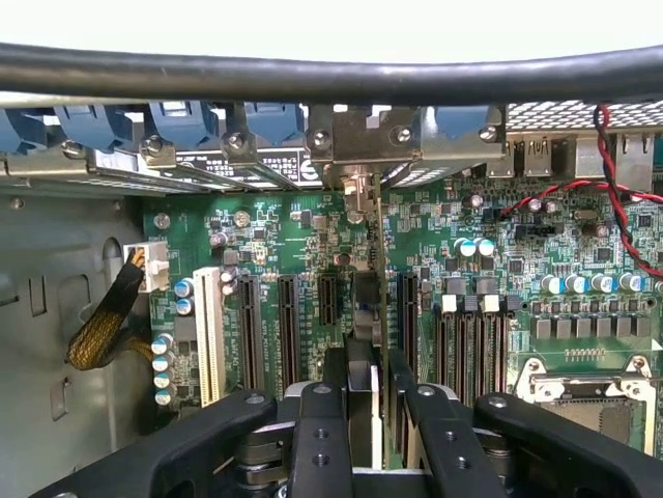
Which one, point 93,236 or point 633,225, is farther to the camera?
point 633,225

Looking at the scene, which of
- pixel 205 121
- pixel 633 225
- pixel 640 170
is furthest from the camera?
pixel 633 225

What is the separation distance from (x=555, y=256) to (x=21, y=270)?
235mm

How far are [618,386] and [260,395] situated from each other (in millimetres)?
205

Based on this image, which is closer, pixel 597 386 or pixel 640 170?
pixel 640 170

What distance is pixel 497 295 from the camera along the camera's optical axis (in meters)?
0.195

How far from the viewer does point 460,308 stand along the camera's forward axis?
7.97 inches

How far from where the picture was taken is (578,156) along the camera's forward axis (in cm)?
17.8

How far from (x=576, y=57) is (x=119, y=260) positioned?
20.5cm

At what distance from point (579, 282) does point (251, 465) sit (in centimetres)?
18.1

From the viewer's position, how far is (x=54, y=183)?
0.385ft

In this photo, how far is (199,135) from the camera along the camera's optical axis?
0.090 metres

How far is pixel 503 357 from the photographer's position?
21.0cm

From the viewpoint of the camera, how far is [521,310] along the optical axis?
0.700 feet

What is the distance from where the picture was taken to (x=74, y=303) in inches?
6.63

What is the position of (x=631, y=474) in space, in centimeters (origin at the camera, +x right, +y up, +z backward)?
(5.5, -4.0, -7.4)

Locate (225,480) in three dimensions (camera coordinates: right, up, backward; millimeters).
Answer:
(-25, -53, -94)
